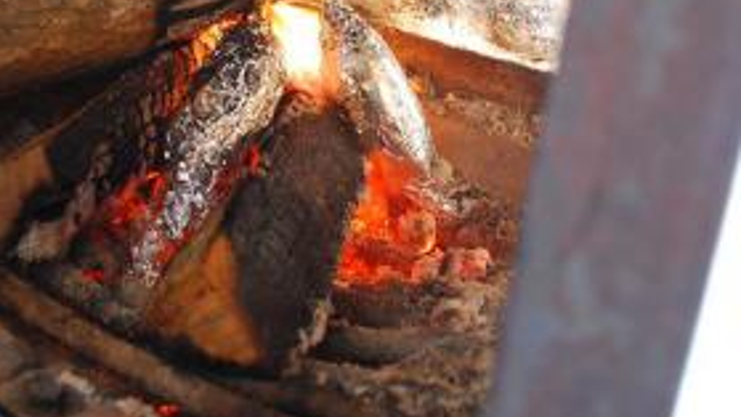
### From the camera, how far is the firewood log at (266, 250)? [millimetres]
Estimated at 920mm.

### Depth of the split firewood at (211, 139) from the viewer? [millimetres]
Approximately 1101mm.

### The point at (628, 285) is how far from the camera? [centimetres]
Roughly 53.7cm.

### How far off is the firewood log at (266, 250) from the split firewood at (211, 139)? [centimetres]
It comes to 20.1cm.

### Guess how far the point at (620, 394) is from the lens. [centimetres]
54.4cm from the camera.

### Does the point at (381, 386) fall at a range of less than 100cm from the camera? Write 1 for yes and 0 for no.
1

